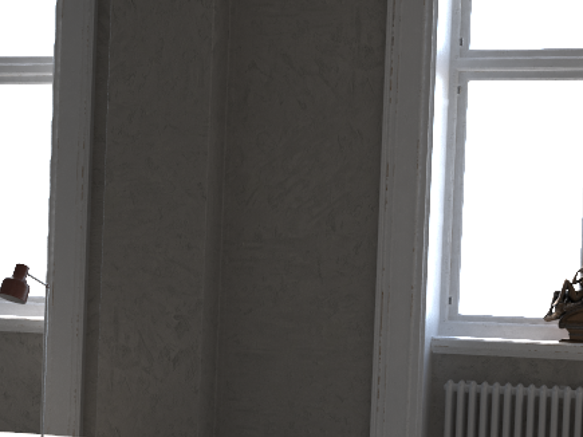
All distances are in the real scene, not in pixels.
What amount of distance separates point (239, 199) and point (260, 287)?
15.5 inches

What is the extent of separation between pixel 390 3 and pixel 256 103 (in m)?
0.71

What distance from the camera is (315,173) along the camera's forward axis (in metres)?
5.08

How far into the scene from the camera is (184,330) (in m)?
4.98

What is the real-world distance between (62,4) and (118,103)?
619mm

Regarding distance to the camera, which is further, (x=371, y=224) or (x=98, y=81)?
(x=98, y=81)

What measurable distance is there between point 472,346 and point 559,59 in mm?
1305

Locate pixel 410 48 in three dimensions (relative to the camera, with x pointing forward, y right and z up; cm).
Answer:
(498, 49, 70)

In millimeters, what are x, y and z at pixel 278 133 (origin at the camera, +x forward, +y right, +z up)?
(5139, -56, 361)

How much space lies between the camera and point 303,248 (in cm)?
507

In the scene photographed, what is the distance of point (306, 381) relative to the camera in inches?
198

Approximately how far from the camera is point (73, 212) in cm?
535

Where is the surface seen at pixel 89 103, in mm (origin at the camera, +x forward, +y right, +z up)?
(5355, -897, 504)

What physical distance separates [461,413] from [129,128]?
6.09 ft

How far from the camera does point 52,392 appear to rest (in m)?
5.31

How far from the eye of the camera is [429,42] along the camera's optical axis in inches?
195

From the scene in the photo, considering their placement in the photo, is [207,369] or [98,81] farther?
[98,81]

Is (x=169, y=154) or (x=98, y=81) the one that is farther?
(x=98, y=81)

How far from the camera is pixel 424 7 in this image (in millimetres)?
4970

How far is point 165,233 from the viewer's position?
503cm

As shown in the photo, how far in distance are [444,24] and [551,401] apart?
1.66m
